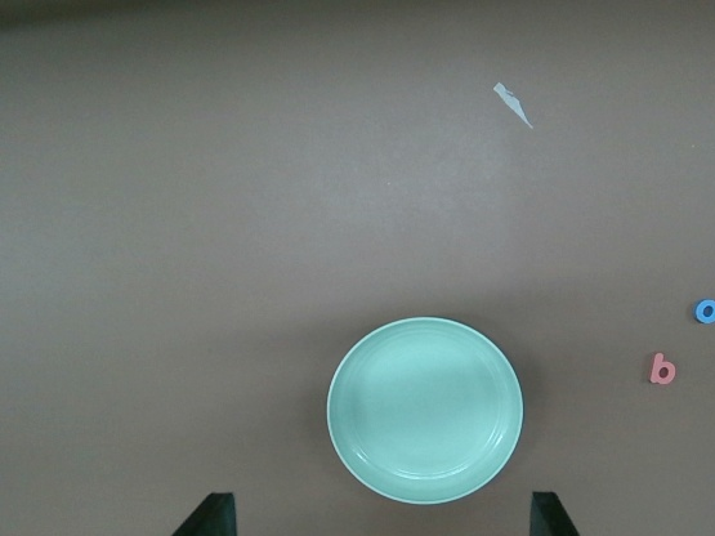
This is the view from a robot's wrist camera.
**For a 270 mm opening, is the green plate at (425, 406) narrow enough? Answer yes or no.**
yes

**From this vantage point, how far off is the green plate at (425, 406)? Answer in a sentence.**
The distance between the lens and the green plate at (425, 406) is 0.525 m.

